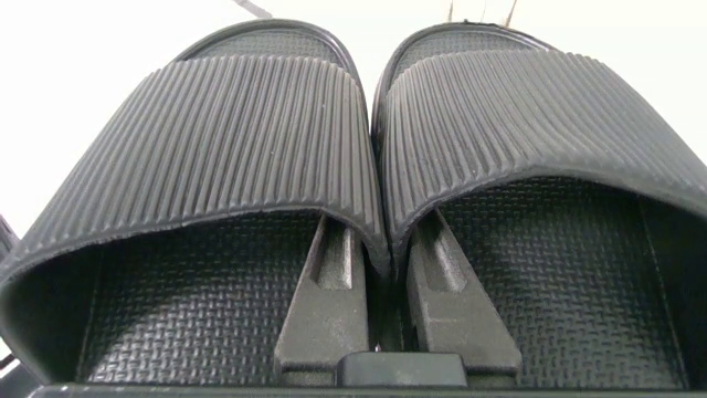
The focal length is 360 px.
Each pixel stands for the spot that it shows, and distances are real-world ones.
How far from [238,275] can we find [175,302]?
0.64 inches

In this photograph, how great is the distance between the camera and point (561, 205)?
103 mm

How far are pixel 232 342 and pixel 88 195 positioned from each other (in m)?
0.044

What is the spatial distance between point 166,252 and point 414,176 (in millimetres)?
68

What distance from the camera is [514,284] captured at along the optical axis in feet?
0.306

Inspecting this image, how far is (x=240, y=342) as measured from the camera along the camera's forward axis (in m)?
0.084

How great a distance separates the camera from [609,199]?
0.105m

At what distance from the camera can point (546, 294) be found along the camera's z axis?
0.092 m

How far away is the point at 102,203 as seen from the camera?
2.51 inches

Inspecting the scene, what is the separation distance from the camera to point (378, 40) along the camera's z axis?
1.185ft

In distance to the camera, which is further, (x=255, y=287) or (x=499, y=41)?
(x=499, y=41)

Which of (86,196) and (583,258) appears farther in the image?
(583,258)

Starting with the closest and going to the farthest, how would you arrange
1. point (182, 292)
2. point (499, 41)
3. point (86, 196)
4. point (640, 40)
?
point (86, 196)
point (182, 292)
point (499, 41)
point (640, 40)

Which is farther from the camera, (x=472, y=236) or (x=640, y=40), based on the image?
(x=640, y=40)

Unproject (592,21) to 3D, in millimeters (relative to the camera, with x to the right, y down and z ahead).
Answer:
(243, -179, 360)

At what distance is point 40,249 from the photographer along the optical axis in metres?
0.061

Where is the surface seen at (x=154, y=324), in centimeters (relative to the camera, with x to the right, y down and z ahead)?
(-4.7, 3.0, 8.6)

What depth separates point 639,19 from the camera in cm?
35.3

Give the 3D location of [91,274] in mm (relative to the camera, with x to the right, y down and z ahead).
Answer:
(-63, 18, 87)

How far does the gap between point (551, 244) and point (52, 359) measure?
12.3 centimetres

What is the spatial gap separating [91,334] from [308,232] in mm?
57

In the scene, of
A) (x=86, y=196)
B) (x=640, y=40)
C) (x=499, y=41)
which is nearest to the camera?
(x=86, y=196)

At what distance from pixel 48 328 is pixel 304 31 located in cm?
11.4
